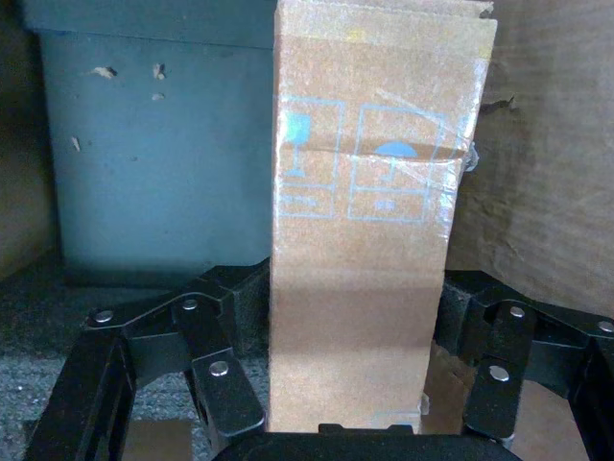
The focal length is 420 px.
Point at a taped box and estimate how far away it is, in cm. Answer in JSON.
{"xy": [381, 61], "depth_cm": 11.0}
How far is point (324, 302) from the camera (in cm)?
12.6
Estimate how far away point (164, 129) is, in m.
0.277
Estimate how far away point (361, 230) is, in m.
0.121
